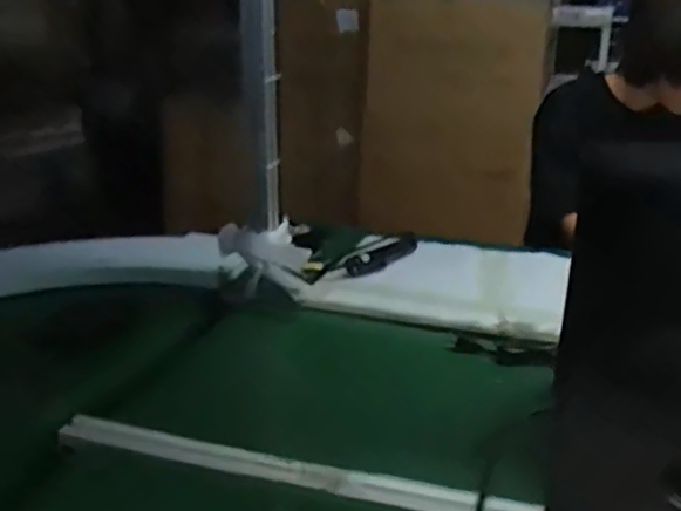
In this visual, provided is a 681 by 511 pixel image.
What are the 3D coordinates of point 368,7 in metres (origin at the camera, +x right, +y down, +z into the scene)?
(0.092, -0.806, 2.336)

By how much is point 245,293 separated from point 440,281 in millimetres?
363

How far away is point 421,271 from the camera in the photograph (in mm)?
1382

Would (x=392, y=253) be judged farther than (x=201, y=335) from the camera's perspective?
Yes

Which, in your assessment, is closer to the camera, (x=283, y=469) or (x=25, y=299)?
(x=283, y=469)

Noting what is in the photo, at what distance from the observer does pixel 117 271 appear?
1455 millimetres

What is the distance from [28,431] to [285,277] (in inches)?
19.06

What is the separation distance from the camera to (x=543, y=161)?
1645 mm

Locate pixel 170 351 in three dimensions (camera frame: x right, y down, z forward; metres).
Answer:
(-0.253, 0.143, 1.092)

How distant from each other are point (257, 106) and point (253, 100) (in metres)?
0.014

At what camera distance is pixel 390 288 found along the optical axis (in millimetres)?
1318

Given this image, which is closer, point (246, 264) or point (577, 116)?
point (246, 264)

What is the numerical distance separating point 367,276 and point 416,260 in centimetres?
13.5

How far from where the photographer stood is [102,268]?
144.5 centimetres

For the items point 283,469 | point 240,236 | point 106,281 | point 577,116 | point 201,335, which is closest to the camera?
point 283,469

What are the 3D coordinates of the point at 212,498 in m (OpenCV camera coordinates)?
(-0.139, 0.265, 0.794)

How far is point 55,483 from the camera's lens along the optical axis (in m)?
0.882

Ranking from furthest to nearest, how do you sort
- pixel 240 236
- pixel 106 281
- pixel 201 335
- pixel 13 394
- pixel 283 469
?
pixel 106 281, pixel 240 236, pixel 201 335, pixel 13 394, pixel 283 469

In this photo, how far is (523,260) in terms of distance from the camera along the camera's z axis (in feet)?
4.702

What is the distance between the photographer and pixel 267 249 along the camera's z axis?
1.250 meters

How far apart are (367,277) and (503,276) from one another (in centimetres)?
26.7

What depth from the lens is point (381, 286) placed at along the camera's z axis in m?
1.316

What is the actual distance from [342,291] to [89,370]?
45.3 cm
